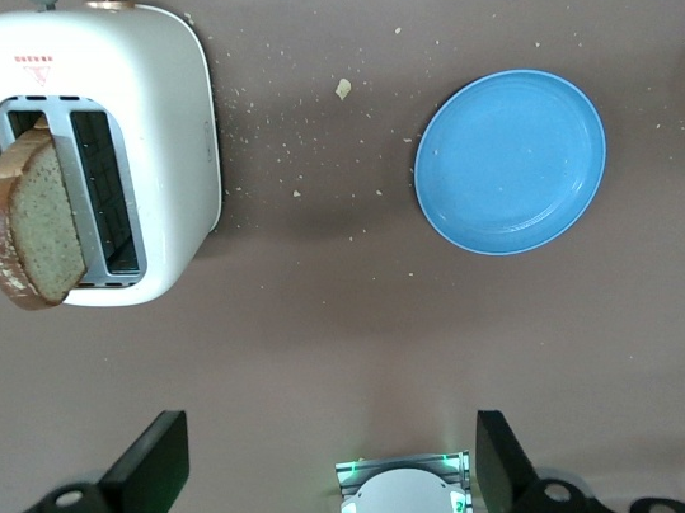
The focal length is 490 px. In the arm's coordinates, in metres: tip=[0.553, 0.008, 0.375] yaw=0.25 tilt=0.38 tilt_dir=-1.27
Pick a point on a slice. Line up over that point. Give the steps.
Slice: at (20, 205)
Spot straight below the gripper: (345, 128)
Offset right in the image ≈ -0.199 m
Offset up in the image ≈ 0.014 m, after correcting for the viewing angle (in raw pixels, the point is below the landing spot)
Image right, in the arm's axes = (cos(yaw), sin(yaw)) = (cos(0.25), sin(0.25)) = (0.969, 0.247)
Image up, in the arm's axes = (-sin(yaw), cos(yaw)) = (-0.247, 0.969)
Move = offset right * image right + offset up * image up = -0.199 * (0.969, 0.247) + 0.014 * (-0.247, 0.969) = (-0.196, -0.036) m
Goal = tip + move = (0.553, 0.008) + (-0.196, -0.036) = (0.357, -0.028) m
Distance to move = sqrt((-0.196)^2 + (-0.036)^2) = 0.199 m
Already lined up (within 0.02 m)? 0.199 >= 0.02, so no
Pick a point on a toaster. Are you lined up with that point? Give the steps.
Toaster: at (111, 71)
Spot straight below the gripper: (345, 128)
Offset right in the image ≈ -0.151 m
Offset up in the image ≈ 0.084 m
Image right, in the arm's axes = (cos(yaw), sin(yaw)) = (cos(0.25), sin(0.25)) = (0.969, 0.247)
Image up, in the arm's axes = (-sin(yaw), cos(yaw)) = (-0.247, 0.969)
Move = offset right * image right + offset up * image up = -0.151 * (0.969, 0.247) + 0.084 * (-0.247, 0.969) = (-0.167, 0.044) m
Goal = tip + move = (0.553, 0.008) + (-0.167, 0.044) = (0.386, 0.052) m
Distance to move = sqrt((-0.167)^2 + 0.044^2) = 0.173 m
Lined up (within 0.02 m)? 0.173 >= 0.02, so no
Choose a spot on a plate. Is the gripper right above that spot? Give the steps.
Plate: at (511, 154)
Spot straight below the gripper: (345, 128)
Offset right in the image ≈ 0.173 m
Offset up in the image ≈ -0.029 m
Image right, in the arm's axes = (cos(yaw), sin(yaw)) = (cos(0.25), sin(0.25)) = (0.969, 0.247)
Image up, in the arm's axes = (-sin(yaw), cos(yaw)) = (-0.247, 0.969)
Move = offset right * image right + offset up * image up = 0.173 * (0.969, 0.247) + (-0.029) * (-0.247, 0.969) = (0.175, 0.015) m
Goal = tip + move = (0.553, 0.008) + (0.175, 0.015) = (0.728, 0.023) m
Distance to move = sqrt(0.175^2 + 0.015^2) = 0.176 m
Lined up (within 0.02 m)? 0.176 >= 0.02, so no
